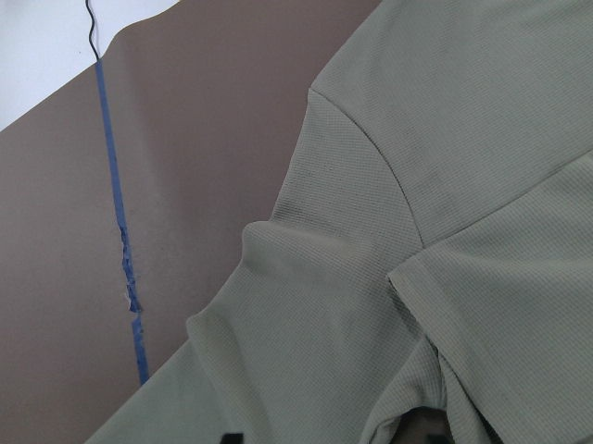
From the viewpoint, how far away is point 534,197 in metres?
0.247

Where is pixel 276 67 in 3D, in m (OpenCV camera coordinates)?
(-0.017, -0.127, 0.355)

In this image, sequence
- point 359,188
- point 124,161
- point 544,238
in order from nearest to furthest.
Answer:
point 544,238 → point 359,188 → point 124,161

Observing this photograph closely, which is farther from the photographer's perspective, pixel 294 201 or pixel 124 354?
pixel 124 354

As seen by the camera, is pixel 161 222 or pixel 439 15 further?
pixel 161 222

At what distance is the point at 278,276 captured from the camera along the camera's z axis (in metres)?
0.310

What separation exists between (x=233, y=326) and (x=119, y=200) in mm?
175

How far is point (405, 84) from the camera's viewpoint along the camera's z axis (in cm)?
30.1

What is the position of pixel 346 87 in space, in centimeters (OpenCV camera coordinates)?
(3.7, -10.0, 32.1)

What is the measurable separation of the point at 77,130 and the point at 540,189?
431 mm

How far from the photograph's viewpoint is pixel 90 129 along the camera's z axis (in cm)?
44.1

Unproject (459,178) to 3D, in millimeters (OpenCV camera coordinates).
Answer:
(102, -27, 271)

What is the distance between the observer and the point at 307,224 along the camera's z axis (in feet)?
1.018

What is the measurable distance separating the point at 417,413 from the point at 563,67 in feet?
0.739

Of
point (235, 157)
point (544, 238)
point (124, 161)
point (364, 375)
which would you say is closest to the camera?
point (544, 238)

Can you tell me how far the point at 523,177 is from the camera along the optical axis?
10.00 inches

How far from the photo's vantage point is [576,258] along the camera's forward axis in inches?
9.07

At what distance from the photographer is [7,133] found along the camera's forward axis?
1.667ft

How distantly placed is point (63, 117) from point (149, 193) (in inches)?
6.79

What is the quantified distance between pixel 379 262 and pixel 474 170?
0.272 ft

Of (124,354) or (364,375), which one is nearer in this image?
(364,375)

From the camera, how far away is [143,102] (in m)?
0.416

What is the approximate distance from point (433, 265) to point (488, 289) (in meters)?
0.034
